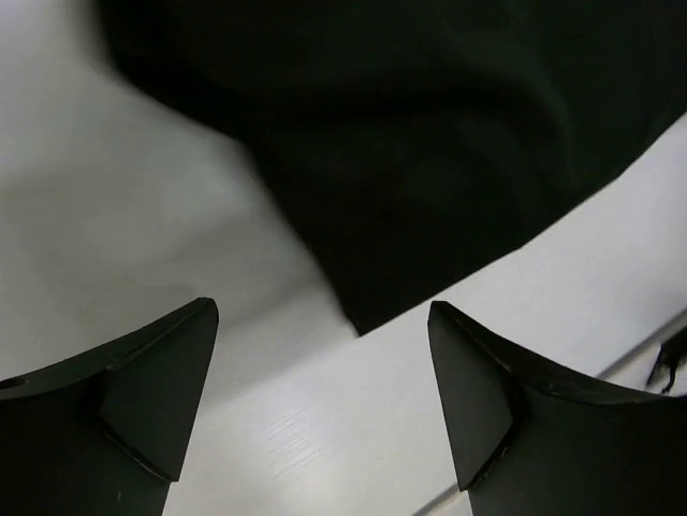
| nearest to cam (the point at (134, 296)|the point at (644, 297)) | the point at (134, 296) |
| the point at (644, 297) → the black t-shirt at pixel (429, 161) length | 33.8 cm |
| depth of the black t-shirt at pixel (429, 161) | 17.9 cm |
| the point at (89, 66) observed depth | 11.7 cm |
